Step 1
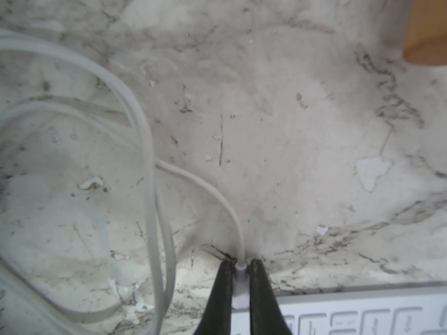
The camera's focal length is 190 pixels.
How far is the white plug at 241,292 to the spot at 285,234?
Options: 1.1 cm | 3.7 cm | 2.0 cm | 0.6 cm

3.7 cm

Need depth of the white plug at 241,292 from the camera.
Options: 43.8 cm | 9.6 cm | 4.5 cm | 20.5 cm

9.6 cm

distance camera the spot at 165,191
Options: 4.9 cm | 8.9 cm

8.9 cm

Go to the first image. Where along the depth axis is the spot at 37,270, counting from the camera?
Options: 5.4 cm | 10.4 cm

10.4 cm

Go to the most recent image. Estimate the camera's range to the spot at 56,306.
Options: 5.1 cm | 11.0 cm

11.0 cm

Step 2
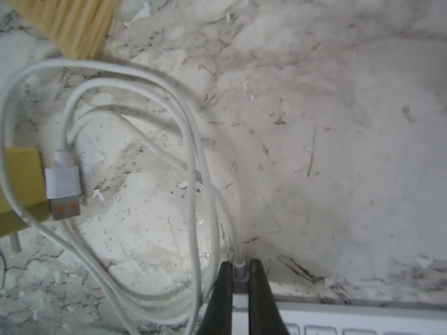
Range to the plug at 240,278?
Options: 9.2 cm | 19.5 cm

9.2 cm

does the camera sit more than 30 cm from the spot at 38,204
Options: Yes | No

No

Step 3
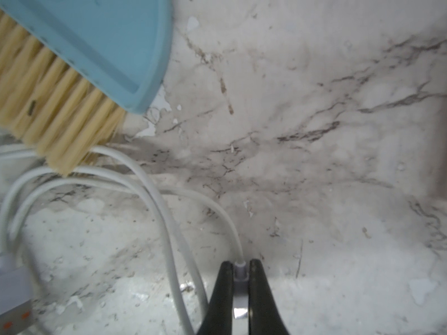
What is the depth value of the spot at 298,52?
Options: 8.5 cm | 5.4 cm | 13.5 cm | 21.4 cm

8.5 cm

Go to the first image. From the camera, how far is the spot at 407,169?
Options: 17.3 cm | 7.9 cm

7.9 cm

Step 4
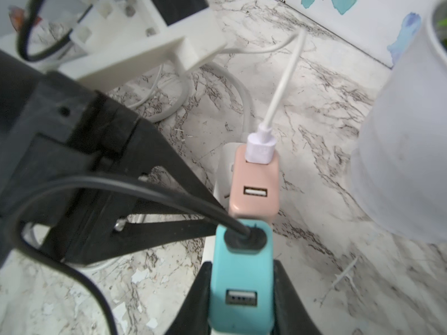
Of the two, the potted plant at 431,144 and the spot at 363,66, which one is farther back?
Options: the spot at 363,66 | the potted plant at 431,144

the spot at 363,66

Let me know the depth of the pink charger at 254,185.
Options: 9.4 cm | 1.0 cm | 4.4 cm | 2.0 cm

9.4 cm

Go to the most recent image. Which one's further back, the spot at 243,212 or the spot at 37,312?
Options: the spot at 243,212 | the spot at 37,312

the spot at 37,312

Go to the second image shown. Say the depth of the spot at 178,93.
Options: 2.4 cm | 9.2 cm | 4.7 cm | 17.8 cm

9.2 cm

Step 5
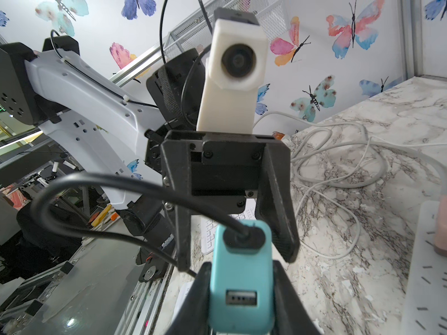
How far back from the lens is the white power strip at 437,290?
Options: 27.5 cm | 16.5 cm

16.5 cm

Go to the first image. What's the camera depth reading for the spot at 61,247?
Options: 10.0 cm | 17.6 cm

10.0 cm

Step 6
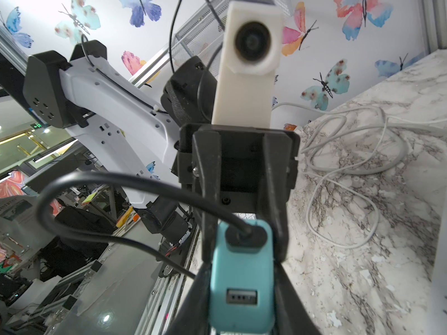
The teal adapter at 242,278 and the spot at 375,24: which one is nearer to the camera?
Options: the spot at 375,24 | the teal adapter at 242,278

the teal adapter at 242,278

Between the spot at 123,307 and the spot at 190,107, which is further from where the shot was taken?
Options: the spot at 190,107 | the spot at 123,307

the spot at 123,307

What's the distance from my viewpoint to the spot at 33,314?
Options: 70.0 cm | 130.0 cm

70.0 cm

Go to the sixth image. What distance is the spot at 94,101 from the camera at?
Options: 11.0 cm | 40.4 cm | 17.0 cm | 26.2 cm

26.2 cm

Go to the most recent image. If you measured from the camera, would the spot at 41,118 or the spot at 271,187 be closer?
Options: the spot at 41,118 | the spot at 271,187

the spot at 271,187

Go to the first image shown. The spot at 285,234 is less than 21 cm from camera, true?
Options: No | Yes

Yes

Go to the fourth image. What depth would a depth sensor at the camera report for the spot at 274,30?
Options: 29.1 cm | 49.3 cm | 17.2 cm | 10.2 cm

29.1 cm

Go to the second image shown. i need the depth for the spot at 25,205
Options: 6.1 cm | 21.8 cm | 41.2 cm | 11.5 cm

11.5 cm

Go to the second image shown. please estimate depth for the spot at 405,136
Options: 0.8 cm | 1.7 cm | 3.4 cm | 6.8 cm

6.8 cm

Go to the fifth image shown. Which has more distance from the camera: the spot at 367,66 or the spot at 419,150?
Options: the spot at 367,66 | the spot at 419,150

the spot at 367,66

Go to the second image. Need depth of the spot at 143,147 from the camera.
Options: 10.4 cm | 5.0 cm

10.4 cm

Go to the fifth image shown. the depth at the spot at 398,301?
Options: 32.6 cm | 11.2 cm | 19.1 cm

19.1 cm

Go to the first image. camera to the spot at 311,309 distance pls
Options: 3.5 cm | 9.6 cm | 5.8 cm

9.6 cm

